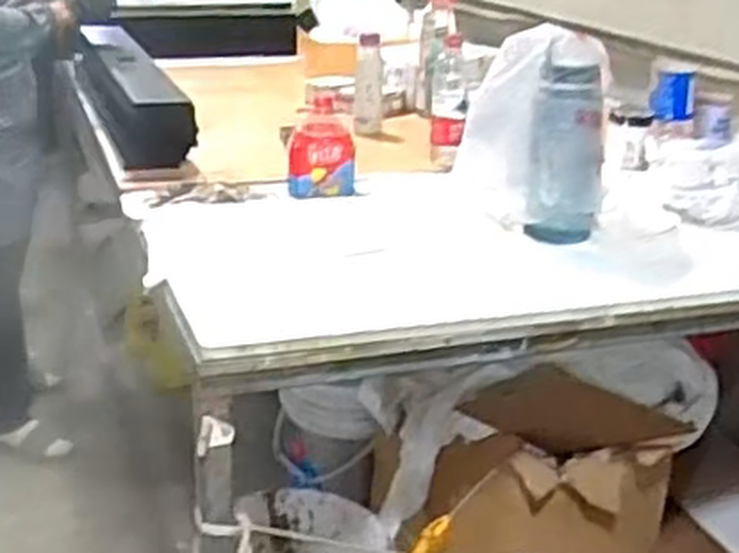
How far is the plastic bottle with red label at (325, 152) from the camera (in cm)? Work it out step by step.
Edges: (322, 93), (321, 197)
True size ≈ 17.3 cm
Size in pixels = sqrt((322 - 321)^2 + (197 - 93)^2) = 104 px
Focal length ≈ 1020 px
Distance = focal length * true size / size in pixels = 1020 * 17.3 / 104 = 169.7 cm
